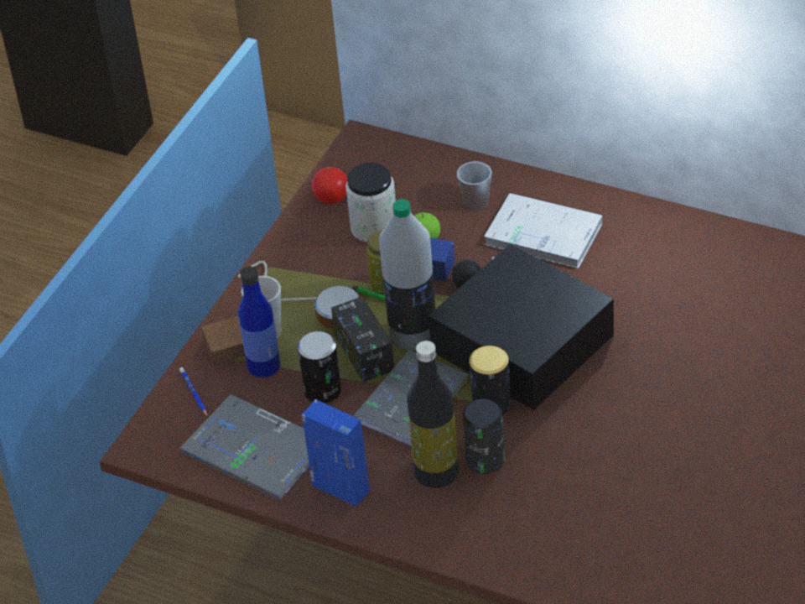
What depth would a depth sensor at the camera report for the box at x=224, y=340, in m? Somewhere near 3.94 m.
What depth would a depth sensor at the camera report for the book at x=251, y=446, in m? Somewhere near 3.78 m.
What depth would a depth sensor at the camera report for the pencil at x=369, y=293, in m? Somewhere near 4.03 m.
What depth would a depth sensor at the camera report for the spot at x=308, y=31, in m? Somewhere near 5.19 m.
